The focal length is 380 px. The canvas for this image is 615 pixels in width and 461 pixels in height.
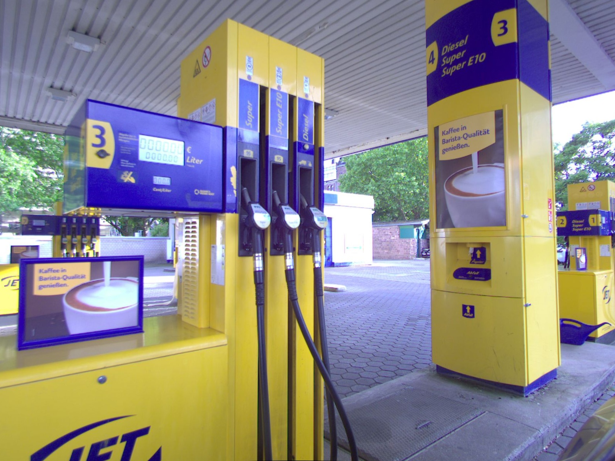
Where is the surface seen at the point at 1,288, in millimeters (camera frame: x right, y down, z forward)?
(-5249, 955, 6424)

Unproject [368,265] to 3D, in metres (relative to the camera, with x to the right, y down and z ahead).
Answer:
(3.78, 2.13, 24.07)

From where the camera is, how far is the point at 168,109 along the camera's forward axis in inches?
50.6

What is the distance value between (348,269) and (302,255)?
1111cm

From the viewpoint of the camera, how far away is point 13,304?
6508 mm

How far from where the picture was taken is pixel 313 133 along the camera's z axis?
197 centimetres

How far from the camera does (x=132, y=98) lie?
3.96ft

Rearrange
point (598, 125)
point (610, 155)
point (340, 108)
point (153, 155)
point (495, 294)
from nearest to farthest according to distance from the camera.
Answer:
point (153, 155)
point (340, 108)
point (495, 294)
point (598, 125)
point (610, 155)

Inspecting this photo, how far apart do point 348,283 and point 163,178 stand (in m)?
12.8

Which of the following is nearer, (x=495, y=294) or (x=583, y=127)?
(x=495, y=294)

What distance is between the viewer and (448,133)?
3.69 meters

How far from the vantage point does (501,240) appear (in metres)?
3.35

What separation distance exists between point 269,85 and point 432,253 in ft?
9.53

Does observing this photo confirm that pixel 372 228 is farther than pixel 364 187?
No

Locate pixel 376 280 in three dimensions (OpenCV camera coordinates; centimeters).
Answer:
(273, 191, 1522)

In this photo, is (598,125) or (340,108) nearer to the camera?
(340,108)

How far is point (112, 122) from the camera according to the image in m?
1.33

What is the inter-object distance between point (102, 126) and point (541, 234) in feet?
11.9

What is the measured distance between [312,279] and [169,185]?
971cm

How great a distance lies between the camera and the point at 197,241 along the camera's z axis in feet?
27.7

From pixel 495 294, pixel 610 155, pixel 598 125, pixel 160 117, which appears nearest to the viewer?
pixel 160 117

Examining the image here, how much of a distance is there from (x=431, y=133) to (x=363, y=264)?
21.4 metres

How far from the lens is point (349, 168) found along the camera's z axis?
44.9 m
